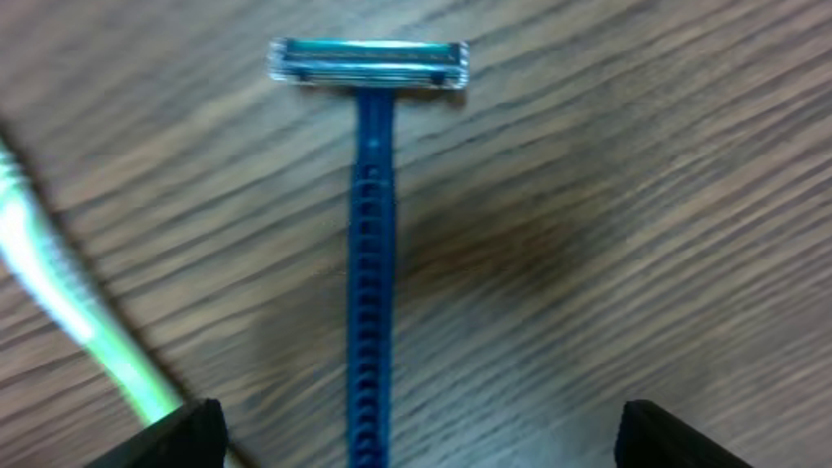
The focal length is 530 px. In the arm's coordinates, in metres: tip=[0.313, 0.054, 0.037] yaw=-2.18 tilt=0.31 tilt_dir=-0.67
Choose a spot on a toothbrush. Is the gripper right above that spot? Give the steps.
Toothbrush: at (43, 263)
Spot straight below the gripper: (409, 346)
Error right in the picture ≈ -0.091 m
Error up in the picture ≈ 0.023 m
Picture right, in the arm's axes = (cos(yaw), sin(yaw)) = (cos(-2.18), sin(-2.18)) = (-0.572, -0.820)
Picture up, in the arm's axes = (-sin(yaw), cos(yaw)) = (0.820, -0.572)
Move = error right · picture right + error up · picture up = -0.091 · (-0.572, -0.820) + 0.023 · (0.820, -0.572) = (0.071, 0.061) m
New position = tip + move = (0.313, 0.054) + (0.071, 0.061) = (0.384, 0.115) m
Length of the move = √(0.071² + 0.061²) = 0.094 m
Lined up (within 0.02 m)? 0.094 ≥ 0.02, so no
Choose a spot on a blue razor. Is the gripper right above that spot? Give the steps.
Blue razor: at (379, 67)
Spot straight below the gripper: (409, 346)
Error right in the picture ≈ -0.007 m
Error up in the picture ≈ 0.069 m
Picture right, in the arm's axes = (cos(yaw), sin(yaw)) = (cos(-2.18), sin(-2.18)) = (-0.572, -0.820)
Picture up, in the arm's axes = (-sin(yaw), cos(yaw)) = (0.820, -0.572)
Move = error right · picture right + error up · picture up = -0.007 · (-0.572, -0.820) + 0.069 · (0.820, -0.572) = (0.061, -0.034) m
New position = tip + move = (0.313, 0.054) + (0.061, -0.034) = (0.374, 0.020) m
Length of the move = √(0.061² + (-0.034)²) = 0.070 m
Lined up (within 0.02 m)? 0.070 ≥ 0.02, so no
